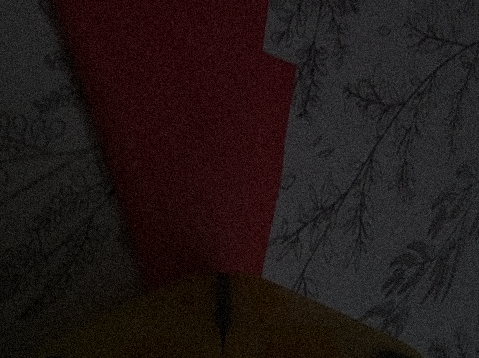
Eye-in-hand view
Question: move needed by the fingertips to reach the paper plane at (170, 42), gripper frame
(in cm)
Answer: 0.9 cm to the left, 4.7 cm up and 1.1 cm forward from the fingertips.

